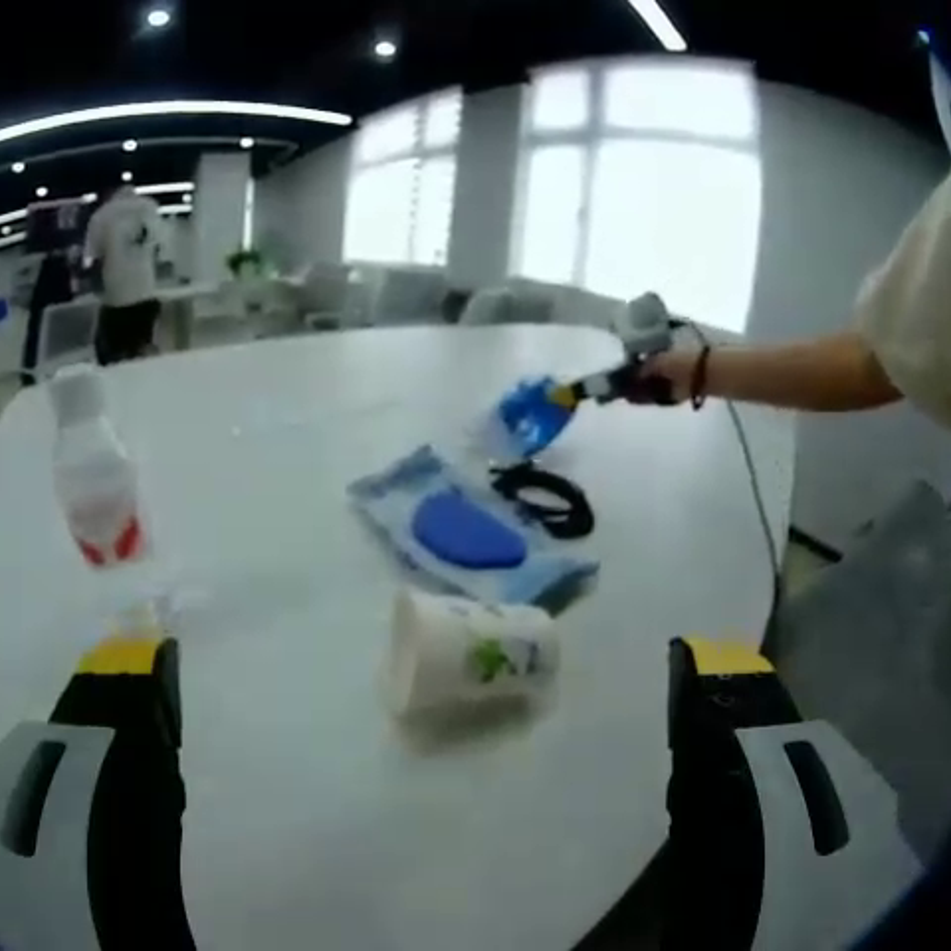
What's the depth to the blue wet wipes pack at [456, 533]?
34.0 centimeters
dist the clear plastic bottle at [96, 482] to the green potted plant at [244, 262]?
333.9 centimeters
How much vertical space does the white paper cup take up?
6.7 centimeters
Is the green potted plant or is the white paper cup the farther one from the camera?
the green potted plant
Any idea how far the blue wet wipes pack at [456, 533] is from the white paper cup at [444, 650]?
16.0 centimeters
